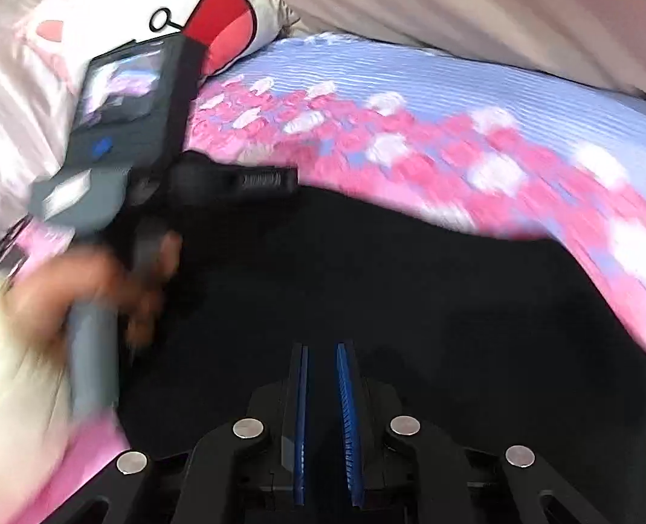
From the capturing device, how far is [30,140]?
1.545 ft

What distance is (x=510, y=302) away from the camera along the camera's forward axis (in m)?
0.159

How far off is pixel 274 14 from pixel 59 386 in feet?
1.803

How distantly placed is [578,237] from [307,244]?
6.16 inches

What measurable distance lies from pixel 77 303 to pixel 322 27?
478 mm

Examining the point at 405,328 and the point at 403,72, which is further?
the point at 403,72

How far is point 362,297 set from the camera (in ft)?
0.614

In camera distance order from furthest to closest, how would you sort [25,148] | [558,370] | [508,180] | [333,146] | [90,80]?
[25,148]
[333,146]
[508,180]
[90,80]
[558,370]

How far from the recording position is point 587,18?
187mm

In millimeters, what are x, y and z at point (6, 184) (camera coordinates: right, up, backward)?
(-536, 131, -457)

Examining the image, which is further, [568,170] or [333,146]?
[333,146]

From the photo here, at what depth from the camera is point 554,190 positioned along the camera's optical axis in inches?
7.68

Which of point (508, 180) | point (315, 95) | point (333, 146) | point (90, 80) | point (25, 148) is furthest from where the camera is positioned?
point (25, 148)

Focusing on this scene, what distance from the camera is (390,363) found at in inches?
6.29

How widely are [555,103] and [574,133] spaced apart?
0.137 feet

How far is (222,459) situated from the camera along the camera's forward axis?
0.065m

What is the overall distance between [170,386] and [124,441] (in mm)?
46

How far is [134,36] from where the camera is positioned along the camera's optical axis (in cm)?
42.7

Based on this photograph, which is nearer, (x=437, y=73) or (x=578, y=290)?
(x=578, y=290)

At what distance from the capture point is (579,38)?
0.692 feet

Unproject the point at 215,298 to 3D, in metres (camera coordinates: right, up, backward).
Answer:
(-0.063, -0.022, -0.213)

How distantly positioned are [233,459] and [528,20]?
354mm

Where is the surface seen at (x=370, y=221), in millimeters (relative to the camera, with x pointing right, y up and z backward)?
(28, 24, -219)
